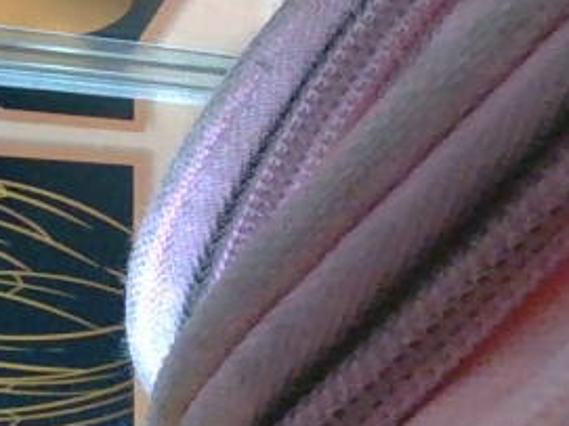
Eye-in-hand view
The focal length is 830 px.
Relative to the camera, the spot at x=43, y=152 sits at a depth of 750mm.
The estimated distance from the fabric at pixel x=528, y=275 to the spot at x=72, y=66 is 734mm.
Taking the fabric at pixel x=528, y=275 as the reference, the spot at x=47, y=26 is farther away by 652mm.
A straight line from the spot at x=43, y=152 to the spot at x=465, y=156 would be 718mm long.
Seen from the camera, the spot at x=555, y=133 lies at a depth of 74mm.
